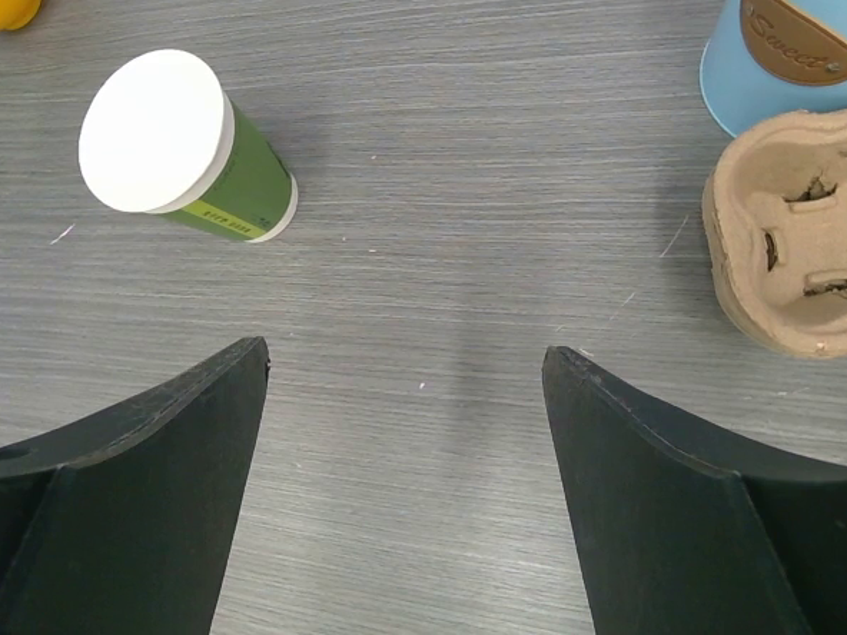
Q1. How far forward is the pulp cup carrier, measured from the fingertips along where the gripper points? (Unit: cm)
A1. 10.9cm

Q2. In which lateral direction, left or right, does the pulp cup carrier sit relative to the gripper?
A2. right

